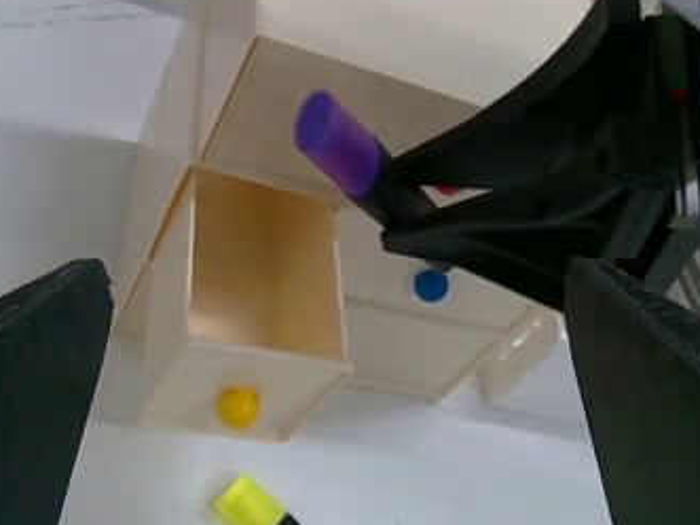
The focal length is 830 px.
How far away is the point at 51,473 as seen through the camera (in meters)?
0.126

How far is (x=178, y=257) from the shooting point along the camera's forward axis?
370 mm

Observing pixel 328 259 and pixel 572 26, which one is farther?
pixel 572 26

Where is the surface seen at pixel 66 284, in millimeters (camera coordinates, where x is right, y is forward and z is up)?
(-44, 131, -3)

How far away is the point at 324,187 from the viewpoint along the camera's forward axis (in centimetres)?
39.6

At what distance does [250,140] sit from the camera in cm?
36.9

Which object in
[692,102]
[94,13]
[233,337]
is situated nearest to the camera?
[692,102]

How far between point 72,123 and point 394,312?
0.267 meters

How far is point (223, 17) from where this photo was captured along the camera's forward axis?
15.26 inches

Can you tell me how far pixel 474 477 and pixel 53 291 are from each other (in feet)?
1.517

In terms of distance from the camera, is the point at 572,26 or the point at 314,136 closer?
the point at 314,136

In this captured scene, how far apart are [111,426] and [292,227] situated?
14.7 cm

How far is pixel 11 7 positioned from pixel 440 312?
40.0 cm

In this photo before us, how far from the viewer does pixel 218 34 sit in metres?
0.390

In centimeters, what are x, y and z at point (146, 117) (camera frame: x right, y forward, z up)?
(-14.0, 56.6, 10.0)

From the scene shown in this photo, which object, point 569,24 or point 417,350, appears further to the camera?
point 417,350

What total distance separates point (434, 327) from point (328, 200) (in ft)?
0.450

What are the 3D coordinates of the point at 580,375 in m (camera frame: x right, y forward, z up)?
(0.039, 0.140, -0.019)

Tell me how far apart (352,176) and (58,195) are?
31.0cm

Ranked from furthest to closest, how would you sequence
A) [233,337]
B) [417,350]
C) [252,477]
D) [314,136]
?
[417,350], [252,477], [233,337], [314,136]

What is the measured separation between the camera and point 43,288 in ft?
0.412

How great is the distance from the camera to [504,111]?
28.9 centimetres

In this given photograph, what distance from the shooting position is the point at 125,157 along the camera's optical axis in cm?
57.7
